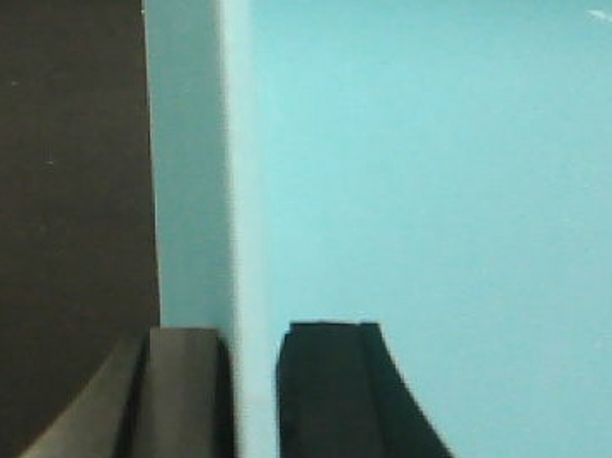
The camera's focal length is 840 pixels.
Operator: What is the direct line distance between the surface at column 19, row 87 and the blue bin at column 479, row 191 (cm)?
Robot: Approximately 56.2 cm.
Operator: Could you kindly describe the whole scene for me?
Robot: Two dark gripper fingers reach up from the bottom of the view, on either side of a pale, upright edge. To the right of that edge is a broad, plain light-blue surface, with a narrower, darker teal strip to its left. A very dark surface with a few tiny specks fills the far left.
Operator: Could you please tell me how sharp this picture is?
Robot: It is fairly soft and grainy, with the edges slightly blurred.
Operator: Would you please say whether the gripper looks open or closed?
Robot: The gripper looks open, with a clear gap between its two fingers.
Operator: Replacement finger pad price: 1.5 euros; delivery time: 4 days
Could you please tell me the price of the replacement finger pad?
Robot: 1.5 euros
Operator: What is the direct line distance between the surface at column 75, row 167 and the surface at column 357, row 278 (cm)?
Robot: Approximately 51.1 cm.
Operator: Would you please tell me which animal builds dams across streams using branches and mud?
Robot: The beaver
